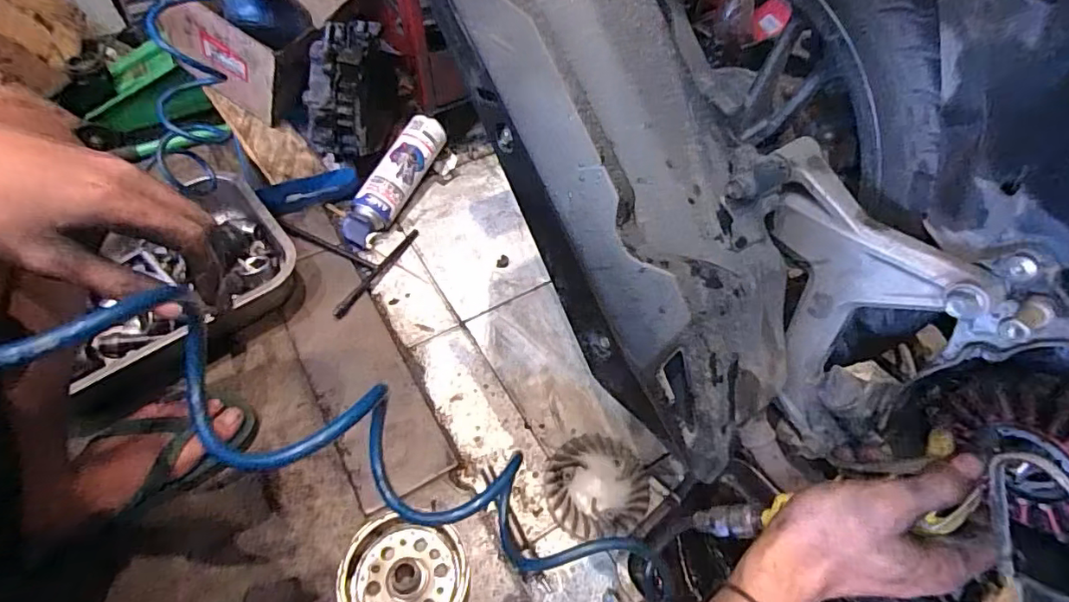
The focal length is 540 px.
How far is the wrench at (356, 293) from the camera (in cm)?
80.9
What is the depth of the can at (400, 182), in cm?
85.6
